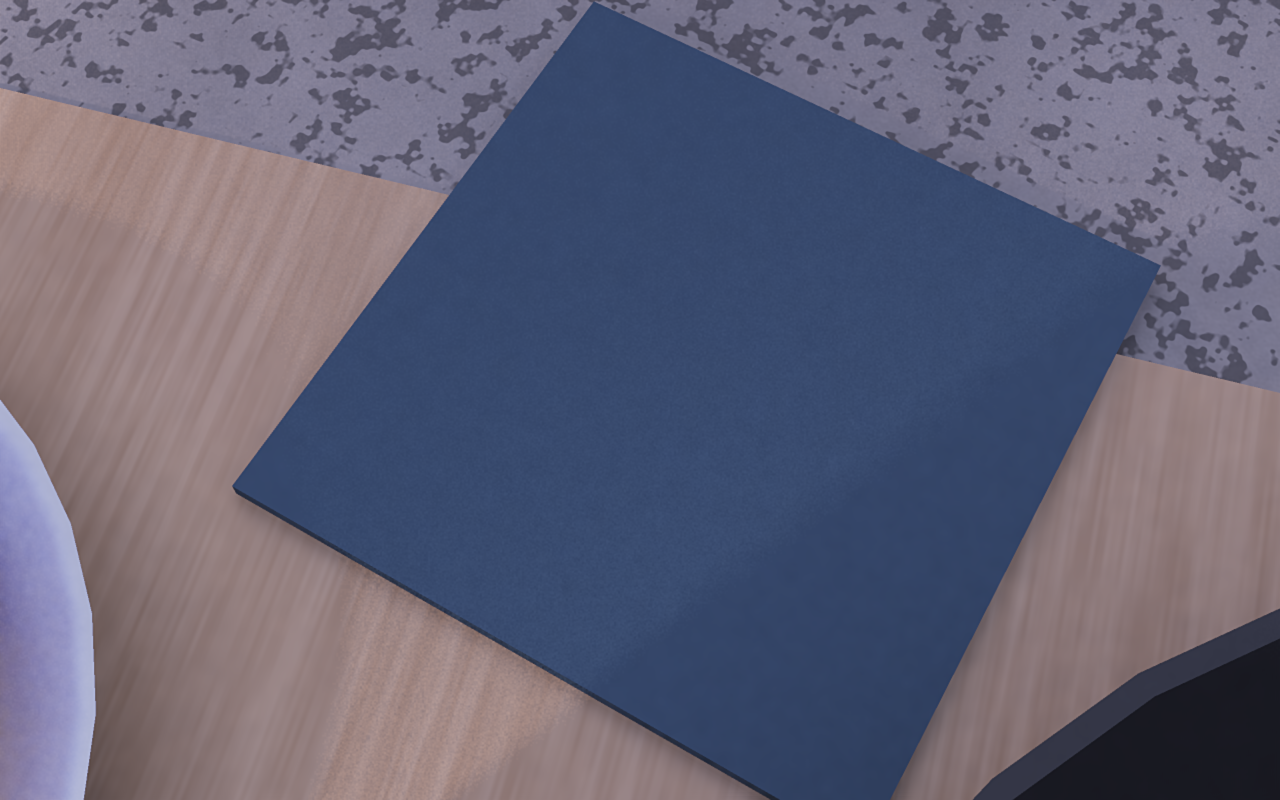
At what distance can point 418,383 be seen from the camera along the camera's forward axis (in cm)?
24.2

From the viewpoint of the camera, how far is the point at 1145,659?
0.745ft

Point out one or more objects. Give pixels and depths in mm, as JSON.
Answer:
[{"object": "tile", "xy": [710, 408], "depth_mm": 240}]

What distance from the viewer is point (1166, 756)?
0.185 m

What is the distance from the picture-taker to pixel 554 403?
241mm

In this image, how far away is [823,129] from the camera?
0.262m

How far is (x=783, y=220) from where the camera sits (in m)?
0.255

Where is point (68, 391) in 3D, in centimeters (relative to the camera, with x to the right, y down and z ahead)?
(-8.6, -0.1, 24.4)

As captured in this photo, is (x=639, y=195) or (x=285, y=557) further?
(x=639, y=195)

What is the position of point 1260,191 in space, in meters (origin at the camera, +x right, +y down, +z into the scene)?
(0.101, -0.034, 0.262)

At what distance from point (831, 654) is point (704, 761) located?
2.3 cm

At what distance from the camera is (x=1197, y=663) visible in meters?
0.180

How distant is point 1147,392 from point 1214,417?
0.034 ft

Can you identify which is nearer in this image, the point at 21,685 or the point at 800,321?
the point at 21,685

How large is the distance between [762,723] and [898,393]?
0.055 m

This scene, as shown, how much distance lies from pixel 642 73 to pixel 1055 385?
84mm

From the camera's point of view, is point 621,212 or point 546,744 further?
point 621,212

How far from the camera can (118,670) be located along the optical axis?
22.6 centimetres
